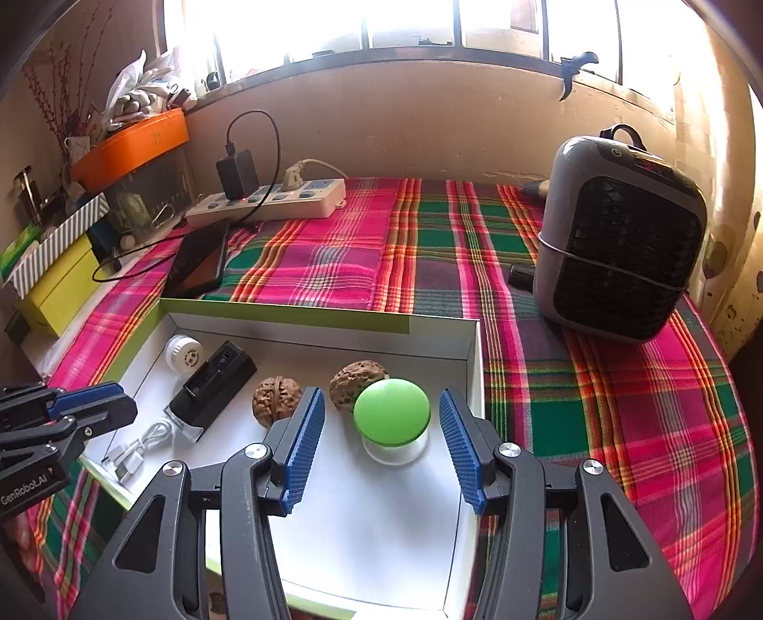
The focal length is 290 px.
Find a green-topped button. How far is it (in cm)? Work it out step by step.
Pixel: (390, 414)
Opposite edges: (353, 412), (429, 412)
Span in pixels = 429 − 353 = 76 px
Physical span ≈ 3.3 cm
Depth = focal length × physical span ÷ span in pixels = 290 × 3.3 ÷ 76 = 12.6 cm
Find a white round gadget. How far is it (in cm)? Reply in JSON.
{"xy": [184, 354], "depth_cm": 16.6}
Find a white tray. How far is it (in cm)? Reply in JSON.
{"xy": [377, 541], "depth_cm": 10.6}
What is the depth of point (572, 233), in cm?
13.6
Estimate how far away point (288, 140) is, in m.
0.423
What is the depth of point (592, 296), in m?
0.149
